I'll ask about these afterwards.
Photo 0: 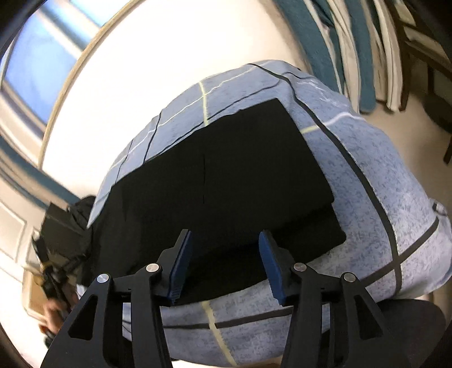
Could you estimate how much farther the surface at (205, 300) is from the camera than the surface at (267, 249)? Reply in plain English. Around 1.5 inches, I think.
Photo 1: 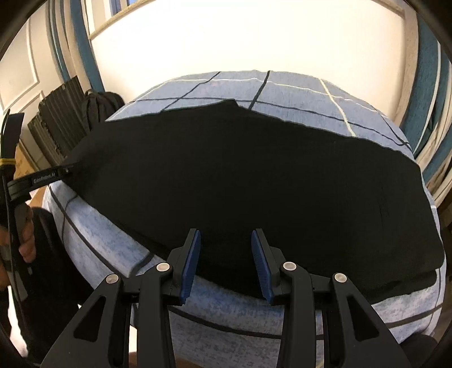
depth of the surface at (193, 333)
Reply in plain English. Estimated at 3.3 inches.
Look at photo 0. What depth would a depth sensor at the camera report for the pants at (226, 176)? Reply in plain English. Depth: 6.8 inches.
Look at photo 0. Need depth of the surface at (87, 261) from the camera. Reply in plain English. 11.3 inches, roughly.
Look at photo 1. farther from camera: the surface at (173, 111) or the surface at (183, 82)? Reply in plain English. The surface at (183, 82) is further away.
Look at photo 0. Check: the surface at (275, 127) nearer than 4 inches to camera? no
